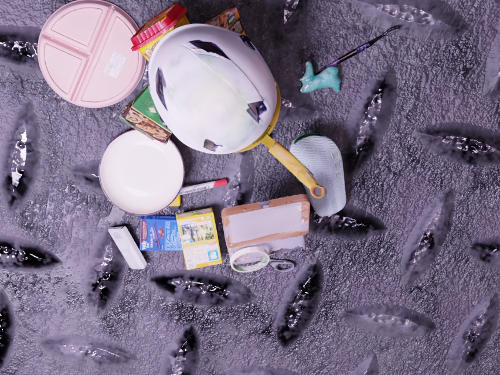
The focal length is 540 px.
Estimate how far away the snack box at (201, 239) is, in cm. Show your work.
Edge pixels: (193, 210), (204, 267)
Physical span ≈ 13.6 cm
Apparent span = √((204 - 193)² + (267 - 210)²) = 58 px
Distance = focal length · physical span / apparent span = 540 · 13.6 / 58 = 126.6 cm
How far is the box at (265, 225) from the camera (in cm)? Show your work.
Edge pixels: (223, 232), (309, 219)
Physical span ≈ 19.0 cm
Apparent span = √((309 - 223)² + (232 - 219)²) = 87 px
Distance = focal length · physical span / apparent span = 540 · 19.0 / 87 = 117.9 cm
